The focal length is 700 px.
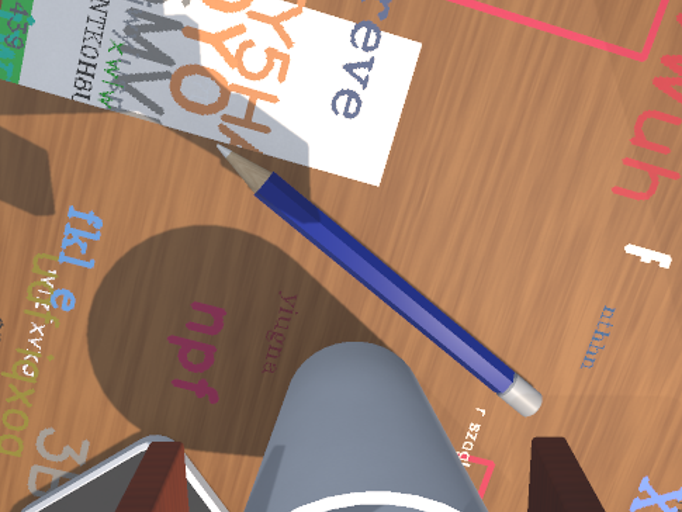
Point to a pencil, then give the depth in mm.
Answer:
(385, 284), 240 mm

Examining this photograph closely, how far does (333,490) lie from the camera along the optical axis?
0.151 metres

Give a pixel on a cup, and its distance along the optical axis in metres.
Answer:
(363, 456), 0.164 metres

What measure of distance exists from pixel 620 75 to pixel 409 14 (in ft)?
0.244

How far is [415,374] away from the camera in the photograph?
0.260 m

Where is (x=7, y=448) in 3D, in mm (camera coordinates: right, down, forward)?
(-124, 71, 264)

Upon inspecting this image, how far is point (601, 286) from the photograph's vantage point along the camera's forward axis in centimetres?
25.2

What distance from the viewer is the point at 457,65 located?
0.755ft

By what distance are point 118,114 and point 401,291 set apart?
112mm

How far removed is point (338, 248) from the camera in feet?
0.774

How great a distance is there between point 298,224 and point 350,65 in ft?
0.182

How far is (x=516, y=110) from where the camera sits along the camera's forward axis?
0.769 feet

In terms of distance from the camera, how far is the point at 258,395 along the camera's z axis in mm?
261

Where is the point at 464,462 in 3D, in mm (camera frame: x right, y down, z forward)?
(48, 79, 270)

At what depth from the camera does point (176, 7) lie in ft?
0.734
